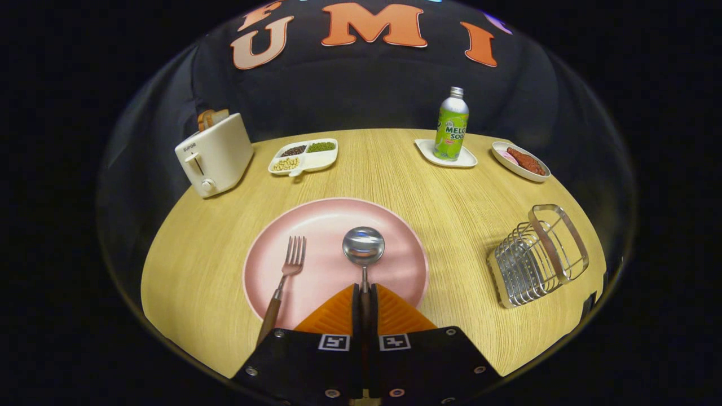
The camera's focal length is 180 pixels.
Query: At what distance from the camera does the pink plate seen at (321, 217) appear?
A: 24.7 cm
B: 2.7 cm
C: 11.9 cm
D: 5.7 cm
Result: A: 24.7 cm
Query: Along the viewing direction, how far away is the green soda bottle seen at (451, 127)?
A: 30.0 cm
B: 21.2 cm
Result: A: 30.0 cm
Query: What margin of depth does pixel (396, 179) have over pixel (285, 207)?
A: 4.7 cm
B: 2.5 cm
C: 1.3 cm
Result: A: 4.7 cm
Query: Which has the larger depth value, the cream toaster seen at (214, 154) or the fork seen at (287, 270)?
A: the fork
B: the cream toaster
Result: B: the cream toaster
